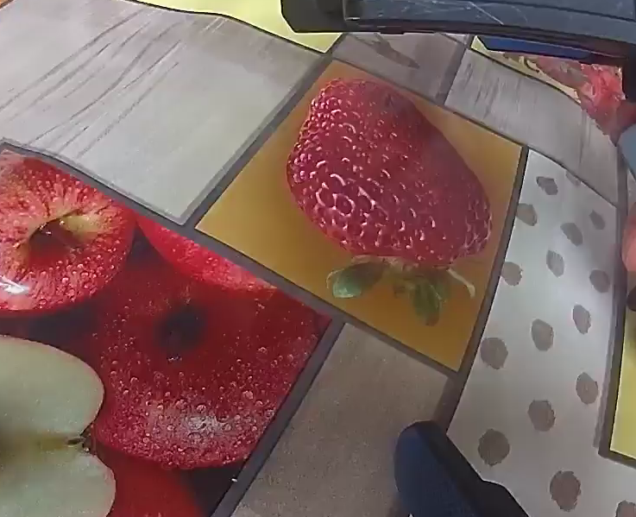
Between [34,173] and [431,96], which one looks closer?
[34,173]

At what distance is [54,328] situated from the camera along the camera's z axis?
0.115 m

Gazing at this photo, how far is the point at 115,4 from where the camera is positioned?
212 mm

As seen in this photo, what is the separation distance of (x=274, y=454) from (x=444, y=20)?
94 mm

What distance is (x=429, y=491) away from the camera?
94 mm

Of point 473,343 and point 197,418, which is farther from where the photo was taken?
point 473,343

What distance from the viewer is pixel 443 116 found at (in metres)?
0.194

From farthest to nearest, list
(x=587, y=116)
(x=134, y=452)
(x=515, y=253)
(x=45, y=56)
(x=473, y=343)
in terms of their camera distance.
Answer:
(x=587, y=116) > (x=45, y=56) > (x=515, y=253) > (x=473, y=343) > (x=134, y=452)

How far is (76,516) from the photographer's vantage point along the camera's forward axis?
92 millimetres

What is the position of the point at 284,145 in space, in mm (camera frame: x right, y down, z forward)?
(-10, -36, 169)

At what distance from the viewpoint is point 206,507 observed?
3.97 inches

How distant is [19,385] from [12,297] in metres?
0.025

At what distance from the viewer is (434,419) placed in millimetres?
123

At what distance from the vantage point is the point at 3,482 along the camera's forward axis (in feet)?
0.300

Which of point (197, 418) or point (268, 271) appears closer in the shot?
point (197, 418)

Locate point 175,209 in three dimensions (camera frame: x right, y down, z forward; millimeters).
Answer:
(-39, -14, 145)

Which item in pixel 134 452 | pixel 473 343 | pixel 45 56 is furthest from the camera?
pixel 45 56

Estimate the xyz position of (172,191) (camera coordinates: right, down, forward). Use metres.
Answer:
(-0.041, -0.020, 0.148)

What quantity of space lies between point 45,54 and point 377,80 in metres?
0.132

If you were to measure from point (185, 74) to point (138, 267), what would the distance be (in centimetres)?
8.8

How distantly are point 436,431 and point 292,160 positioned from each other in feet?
0.313

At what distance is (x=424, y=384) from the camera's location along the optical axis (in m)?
0.129

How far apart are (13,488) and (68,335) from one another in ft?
0.129
